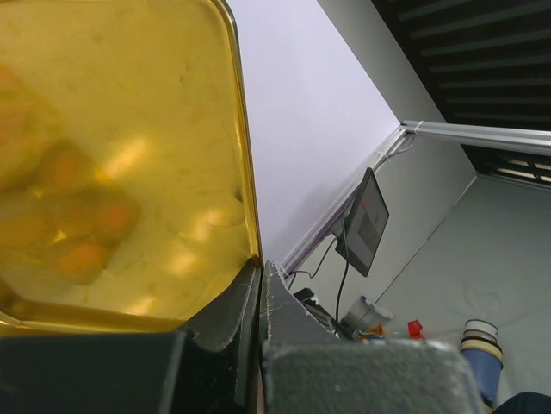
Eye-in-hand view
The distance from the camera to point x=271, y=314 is 9cm.
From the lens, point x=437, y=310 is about 253cm away.
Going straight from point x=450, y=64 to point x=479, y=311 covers 171cm.
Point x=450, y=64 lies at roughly 225cm from the camera.
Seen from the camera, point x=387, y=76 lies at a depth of 241cm.
